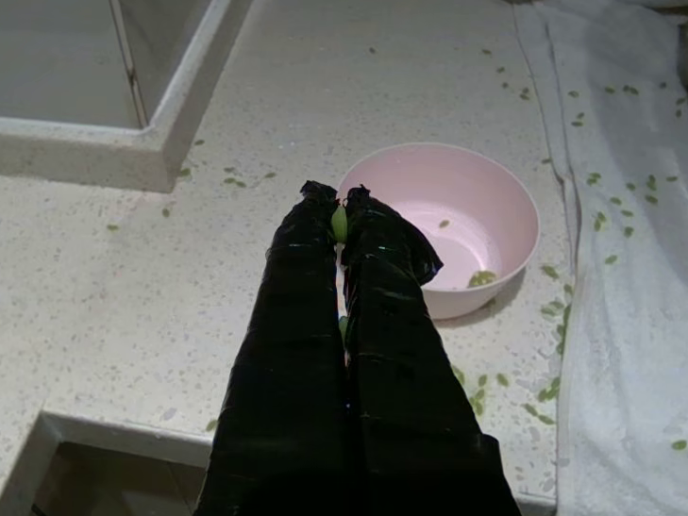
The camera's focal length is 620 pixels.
What depth would a depth sensor at the camera report for the spot at pixel (77, 307)? Tell me briefly.
Answer: About 37.0 centimetres.
How far off is the spot at pixel (488, 1) from the spot at pixel (115, 50)? Tell me briefly.
Answer: About 41.2 centimetres.
Which is farther away in this picture, the spot at pixel (81, 360) or the spot at pixel (488, 1)? Tell me briefly.
Answer: The spot at pixel (488, 1).
Given the spot at pixel (261, 57) and the spot at pixel (182, 55), return the one closer to the camera. Tell me briefly.
Answer: The spot at pixel (182, 55) is the nearer one.
Give an estimate of the distance between the spot at pixel (261, 57) and the spot at pixel (182, 55). Tell me briefly.
Answer: I get 10.4 centimetres.
Would the spot at pixel (670, 450) be more than 20 centimetres from the camera in this shot?
Answer: yes
How far does the camera sit from the spot at pixel (115, 50)? Tell me briefly.
Answer: Around 36.5 centimetres.
